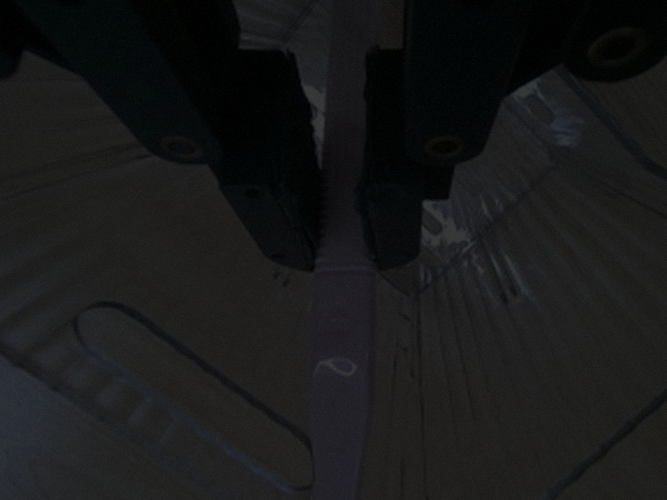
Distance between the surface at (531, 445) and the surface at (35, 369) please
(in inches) 8.6 inches.
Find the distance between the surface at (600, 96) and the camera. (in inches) 6.3 inches.
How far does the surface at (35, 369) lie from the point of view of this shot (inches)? 9.2 inches.
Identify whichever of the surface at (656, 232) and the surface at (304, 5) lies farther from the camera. The surface at (304, 5).
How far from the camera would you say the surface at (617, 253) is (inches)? 4.3 inches.
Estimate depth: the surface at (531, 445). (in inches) 3.8 inches.
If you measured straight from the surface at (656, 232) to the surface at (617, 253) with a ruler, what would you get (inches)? 0.4 inches.
